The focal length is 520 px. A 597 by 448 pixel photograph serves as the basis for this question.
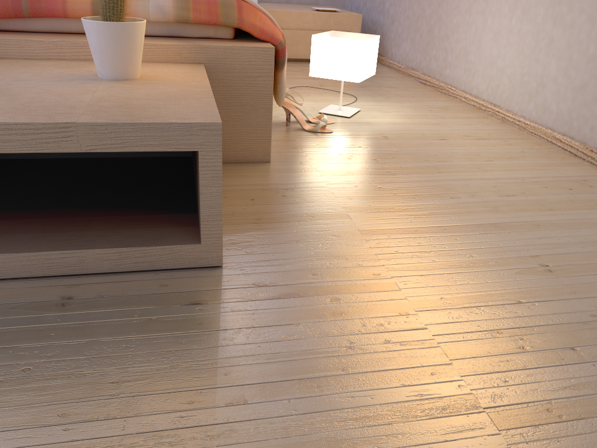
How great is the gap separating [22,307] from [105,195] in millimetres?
387

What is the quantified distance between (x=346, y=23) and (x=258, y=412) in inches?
131

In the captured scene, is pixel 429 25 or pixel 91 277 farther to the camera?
pixel 429 25

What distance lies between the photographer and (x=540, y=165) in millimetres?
1817

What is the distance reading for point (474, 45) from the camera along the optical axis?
261cm

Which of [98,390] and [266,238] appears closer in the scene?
[98,390]

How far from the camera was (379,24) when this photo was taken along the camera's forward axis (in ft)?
12.5

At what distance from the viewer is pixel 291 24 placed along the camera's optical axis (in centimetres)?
351

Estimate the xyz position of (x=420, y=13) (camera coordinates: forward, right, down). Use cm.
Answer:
(317, 75, -129)

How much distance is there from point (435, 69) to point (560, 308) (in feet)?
7.53

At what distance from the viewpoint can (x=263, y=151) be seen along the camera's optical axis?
1.66 m

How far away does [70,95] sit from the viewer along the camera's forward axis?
3.48ft

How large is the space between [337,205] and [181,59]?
0.62 meters

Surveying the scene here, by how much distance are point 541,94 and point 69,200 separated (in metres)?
1.87

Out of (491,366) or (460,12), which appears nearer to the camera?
(491,366)

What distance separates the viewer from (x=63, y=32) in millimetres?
1518

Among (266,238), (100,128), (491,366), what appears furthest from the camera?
(266,238)

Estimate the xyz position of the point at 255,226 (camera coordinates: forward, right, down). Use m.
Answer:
(1.25, -0.11, 0.01)

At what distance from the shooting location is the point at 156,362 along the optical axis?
2.64 feet

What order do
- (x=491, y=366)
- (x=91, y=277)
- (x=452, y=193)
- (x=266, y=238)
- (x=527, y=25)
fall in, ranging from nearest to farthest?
(x=491, y=366) < (x=91, y=277) < (x=266, y=238) < (x=452, y=193) < (x=527, y=25)

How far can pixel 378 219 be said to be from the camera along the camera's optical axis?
1332mm

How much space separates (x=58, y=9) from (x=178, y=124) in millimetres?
803

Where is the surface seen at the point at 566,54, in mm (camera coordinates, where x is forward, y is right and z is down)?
(1996, 1036, -654)
